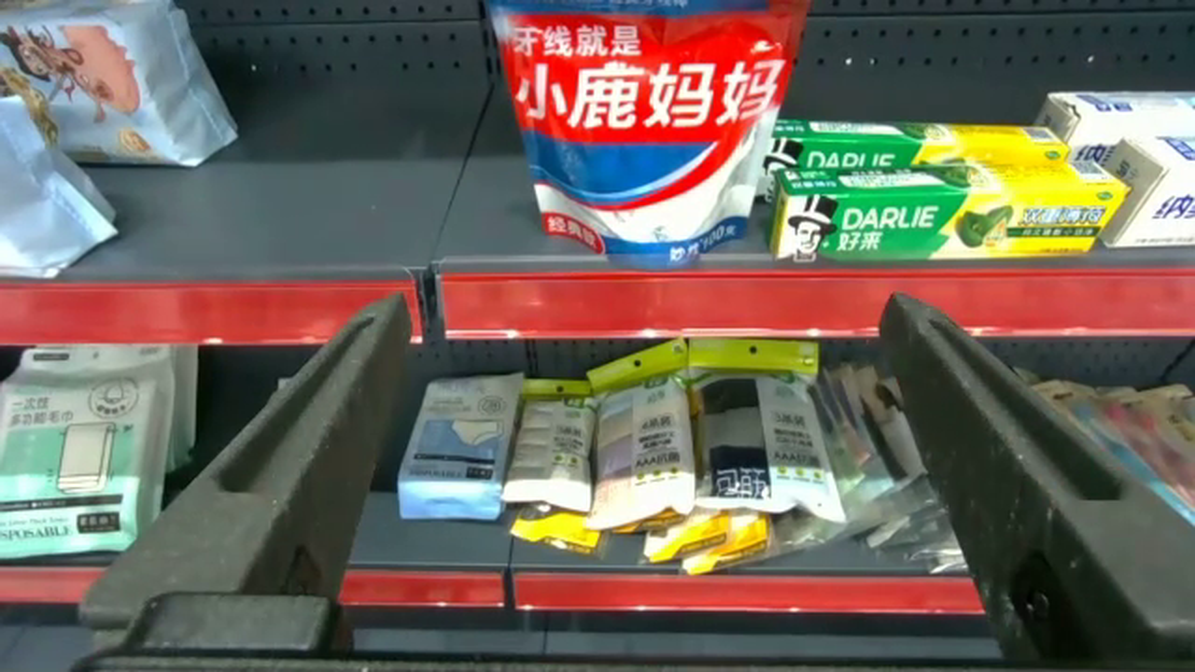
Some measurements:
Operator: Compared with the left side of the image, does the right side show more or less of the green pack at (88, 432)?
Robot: less
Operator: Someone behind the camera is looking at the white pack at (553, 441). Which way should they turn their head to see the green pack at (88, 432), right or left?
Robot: left
